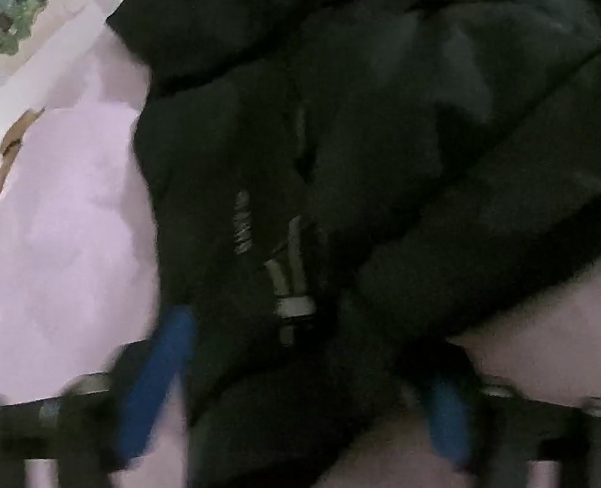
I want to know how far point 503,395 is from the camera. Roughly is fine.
approx. 3 in
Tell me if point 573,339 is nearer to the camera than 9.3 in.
yep
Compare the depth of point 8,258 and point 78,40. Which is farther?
point 78,40
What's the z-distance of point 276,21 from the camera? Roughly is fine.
approx. 13 in
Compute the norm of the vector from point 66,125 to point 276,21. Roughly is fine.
approx. 10 in
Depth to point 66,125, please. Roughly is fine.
approx. 14 in
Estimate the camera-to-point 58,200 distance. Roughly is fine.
approx. 10 in
